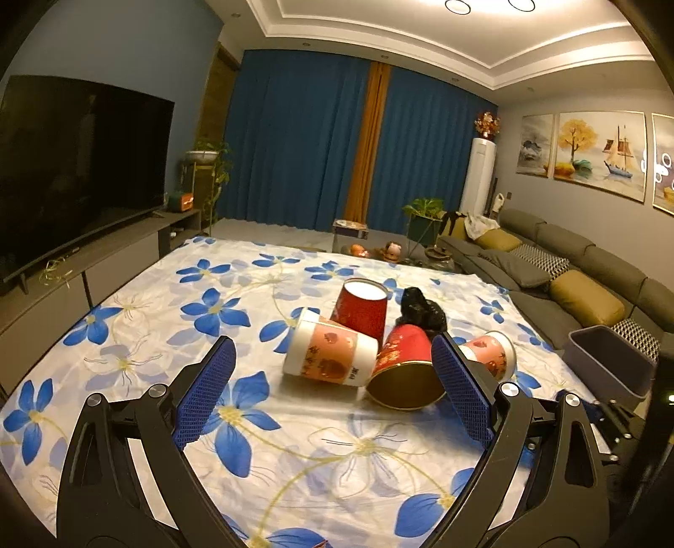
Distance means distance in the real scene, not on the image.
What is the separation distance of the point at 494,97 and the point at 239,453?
4122 millimetres

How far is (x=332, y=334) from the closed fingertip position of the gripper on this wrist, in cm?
10.6

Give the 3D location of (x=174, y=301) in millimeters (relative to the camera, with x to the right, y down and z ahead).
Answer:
(-235, 48, 323)

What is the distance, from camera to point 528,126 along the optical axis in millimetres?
2118

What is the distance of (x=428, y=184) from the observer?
3.14 meters

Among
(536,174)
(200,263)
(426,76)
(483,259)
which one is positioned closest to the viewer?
(200,263)

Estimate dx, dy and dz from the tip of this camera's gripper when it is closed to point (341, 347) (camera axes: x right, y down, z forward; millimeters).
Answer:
(8, 37, 97)

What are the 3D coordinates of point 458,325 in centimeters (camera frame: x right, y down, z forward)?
(21.6, 9.8, 40.2)

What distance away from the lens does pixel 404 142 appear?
2946mm

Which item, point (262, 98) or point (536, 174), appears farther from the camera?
point (262, 98)

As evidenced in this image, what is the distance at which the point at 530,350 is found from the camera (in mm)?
344

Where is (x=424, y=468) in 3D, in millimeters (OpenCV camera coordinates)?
(78, 172, 161)

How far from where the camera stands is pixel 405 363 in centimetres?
21.2

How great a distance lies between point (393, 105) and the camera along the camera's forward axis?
2.77 metres

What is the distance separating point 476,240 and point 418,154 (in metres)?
1.40

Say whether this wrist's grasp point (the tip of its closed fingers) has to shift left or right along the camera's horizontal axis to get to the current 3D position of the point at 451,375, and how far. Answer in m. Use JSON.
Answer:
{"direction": "right", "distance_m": 0.049}

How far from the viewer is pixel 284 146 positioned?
9.699 ft

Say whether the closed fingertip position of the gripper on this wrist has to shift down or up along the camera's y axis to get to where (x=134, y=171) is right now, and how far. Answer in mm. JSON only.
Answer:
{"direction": "up", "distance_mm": 661}

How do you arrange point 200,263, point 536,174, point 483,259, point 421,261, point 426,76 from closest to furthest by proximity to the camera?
point 200,263 → point 421,261 → point 483,259 → point 536,174 → point 426,76

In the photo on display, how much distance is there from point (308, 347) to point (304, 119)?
3.27 metres

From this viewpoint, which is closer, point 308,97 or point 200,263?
point 200,263

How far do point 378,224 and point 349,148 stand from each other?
3.502 feet

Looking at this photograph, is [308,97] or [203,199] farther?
[308,97]

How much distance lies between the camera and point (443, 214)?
2.65 meters

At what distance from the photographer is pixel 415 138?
9.603ft

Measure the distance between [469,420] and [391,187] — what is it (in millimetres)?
3360

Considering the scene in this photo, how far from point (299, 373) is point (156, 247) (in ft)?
5.18
